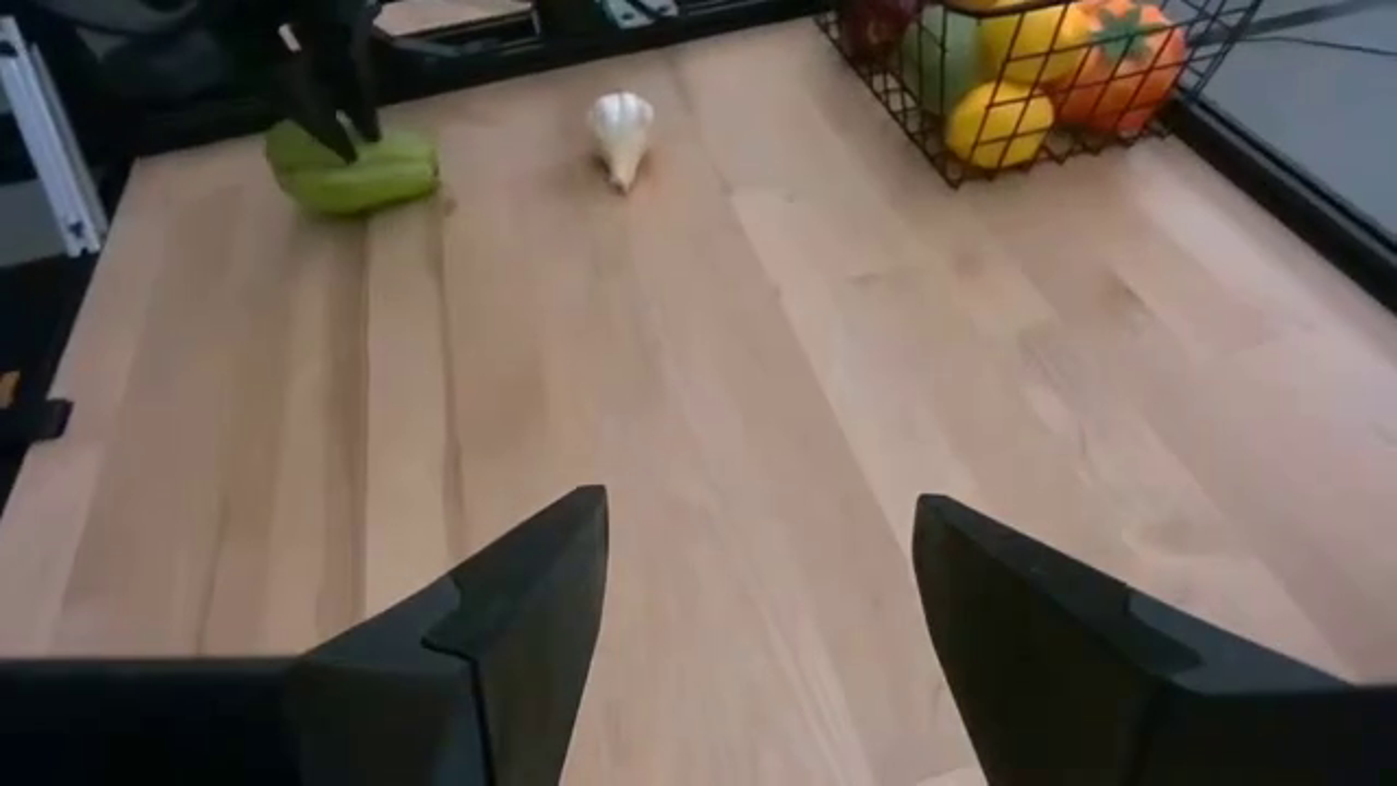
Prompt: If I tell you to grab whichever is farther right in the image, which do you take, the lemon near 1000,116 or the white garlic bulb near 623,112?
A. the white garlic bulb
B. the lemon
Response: B

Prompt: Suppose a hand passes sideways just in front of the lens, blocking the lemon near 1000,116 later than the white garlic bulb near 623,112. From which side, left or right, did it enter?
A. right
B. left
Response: B

